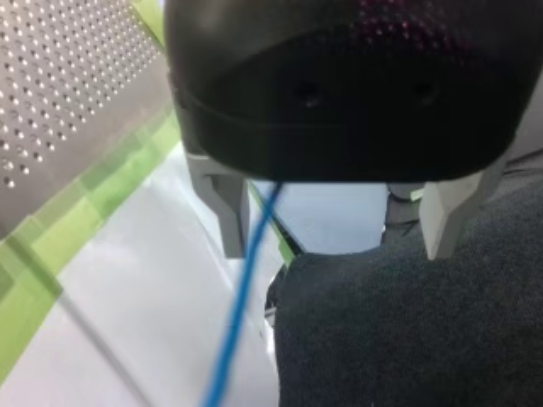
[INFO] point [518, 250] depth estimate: 62.1cm.
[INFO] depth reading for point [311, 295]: 73.1cm.
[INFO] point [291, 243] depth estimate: 86.1cm.
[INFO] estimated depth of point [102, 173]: 44.6cm.
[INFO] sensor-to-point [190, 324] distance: 49.2cm.
